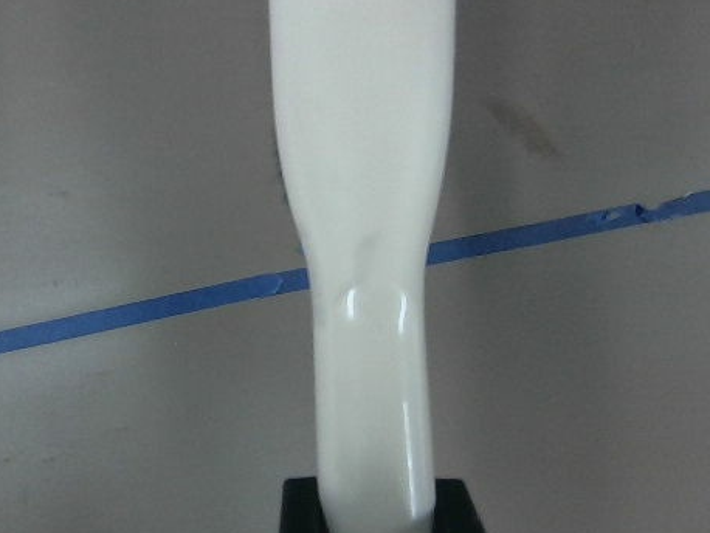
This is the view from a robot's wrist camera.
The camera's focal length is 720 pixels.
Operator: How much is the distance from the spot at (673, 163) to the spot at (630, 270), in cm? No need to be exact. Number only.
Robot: 5
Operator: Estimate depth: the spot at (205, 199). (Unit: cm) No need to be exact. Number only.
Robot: 32
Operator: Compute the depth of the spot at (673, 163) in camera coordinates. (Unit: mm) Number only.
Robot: 347
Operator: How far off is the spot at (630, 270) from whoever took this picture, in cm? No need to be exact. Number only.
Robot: 35
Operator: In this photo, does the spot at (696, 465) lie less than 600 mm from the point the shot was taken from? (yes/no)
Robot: Yes
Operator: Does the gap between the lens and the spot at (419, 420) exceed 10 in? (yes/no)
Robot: No
